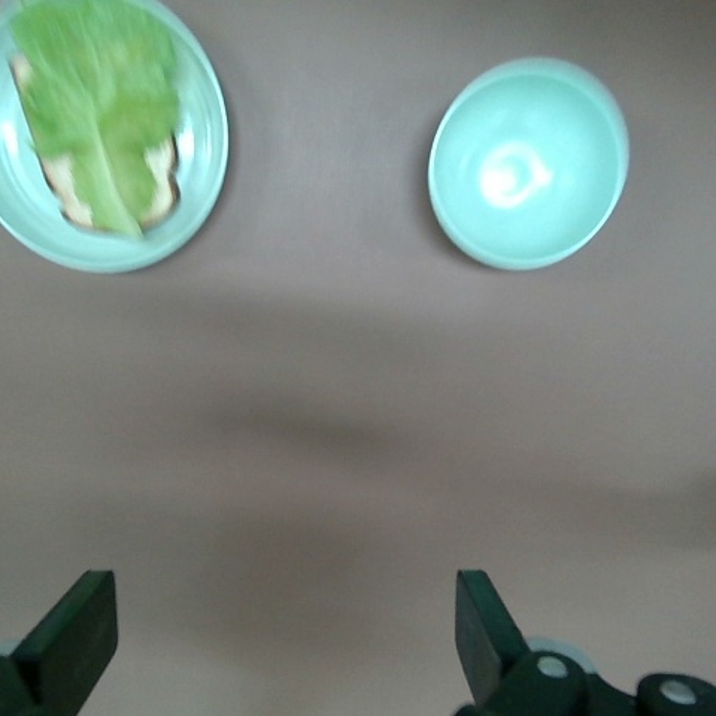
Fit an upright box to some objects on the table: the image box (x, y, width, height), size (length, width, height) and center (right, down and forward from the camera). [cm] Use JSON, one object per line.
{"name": "turquoise bowl", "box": [428, 58, 201, 212], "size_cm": [13.8, 13.3, 5.0], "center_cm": [11.9, -13.9, 43.6]}

